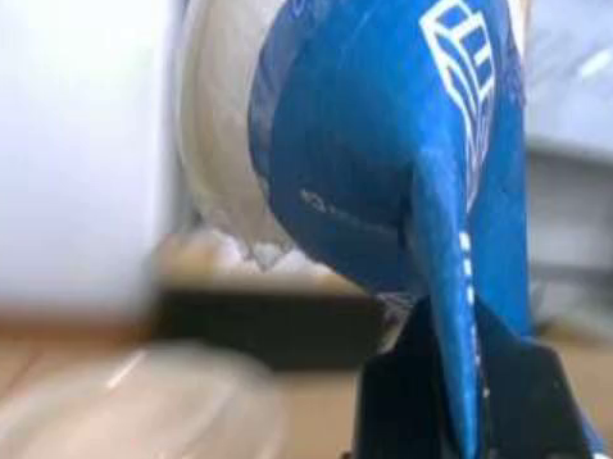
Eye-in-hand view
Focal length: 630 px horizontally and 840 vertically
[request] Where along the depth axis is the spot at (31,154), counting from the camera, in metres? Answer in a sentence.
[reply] From the lens, the spot at (31,154) is about 0.597 metres away.
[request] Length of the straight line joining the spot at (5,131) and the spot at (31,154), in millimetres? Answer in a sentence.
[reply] Measured point to point, the spot at (5,131) and the spot at (31,154) are 24 millimetres apart.
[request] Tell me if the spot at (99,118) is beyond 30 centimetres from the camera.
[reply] yes
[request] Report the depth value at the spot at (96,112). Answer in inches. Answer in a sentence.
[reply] Looking through the camera, the spot at (96,112) is about 23.3 inches away.
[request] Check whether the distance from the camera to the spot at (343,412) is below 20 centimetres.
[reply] no
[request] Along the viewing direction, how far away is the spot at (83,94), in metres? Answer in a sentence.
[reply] From the viewpoint of this photo, the spot at (83,94) is 0.588 metres away.
